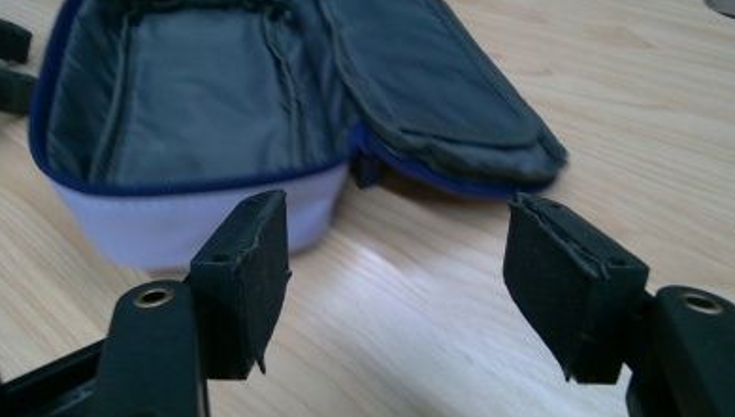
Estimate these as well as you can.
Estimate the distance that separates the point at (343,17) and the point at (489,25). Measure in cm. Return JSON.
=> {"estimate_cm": 11.0}
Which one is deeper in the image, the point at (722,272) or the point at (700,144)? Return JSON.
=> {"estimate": "point at (700,144)"}
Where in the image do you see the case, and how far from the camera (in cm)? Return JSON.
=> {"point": [198, 123], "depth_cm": 20.8}
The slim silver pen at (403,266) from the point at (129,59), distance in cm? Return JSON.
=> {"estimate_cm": null}
